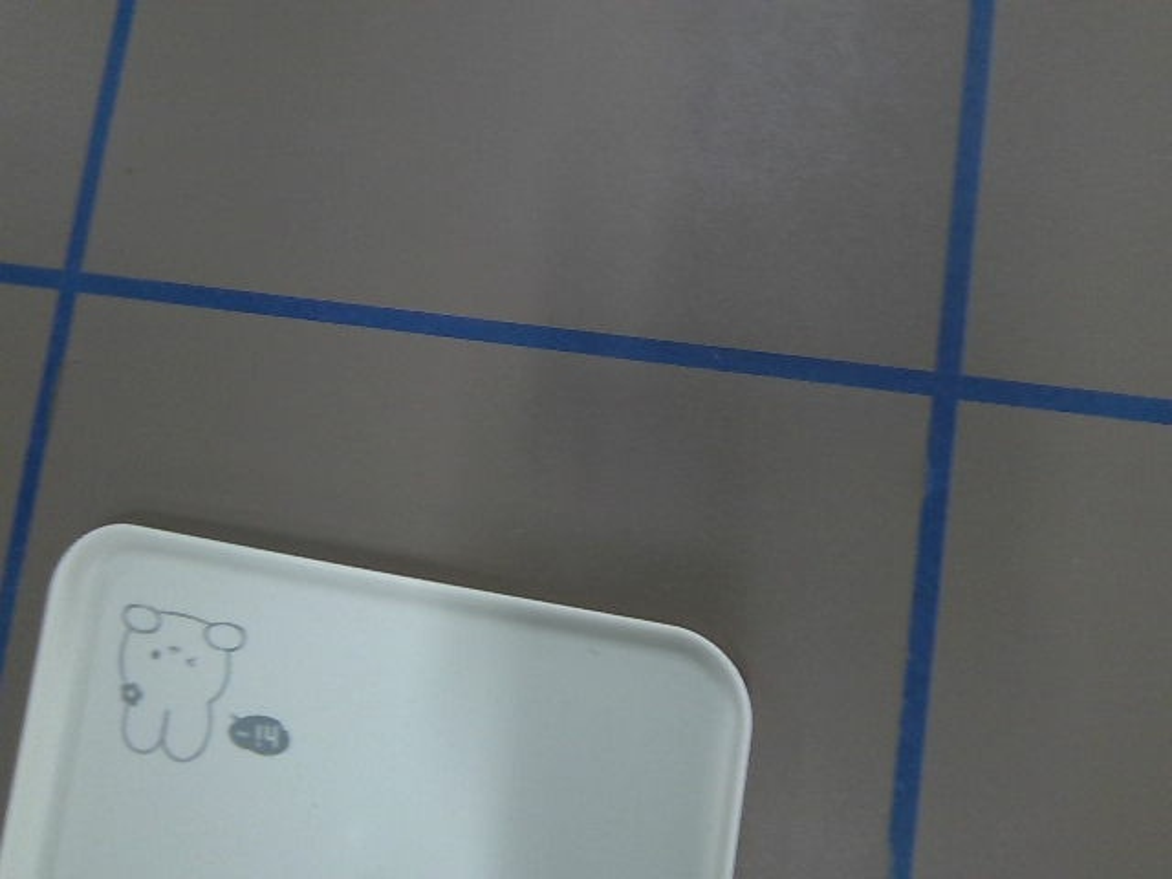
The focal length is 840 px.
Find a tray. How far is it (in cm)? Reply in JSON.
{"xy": [249, 713], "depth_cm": 37.1}
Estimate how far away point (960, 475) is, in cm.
34.0
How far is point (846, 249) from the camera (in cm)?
35.6
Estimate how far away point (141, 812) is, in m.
0.374
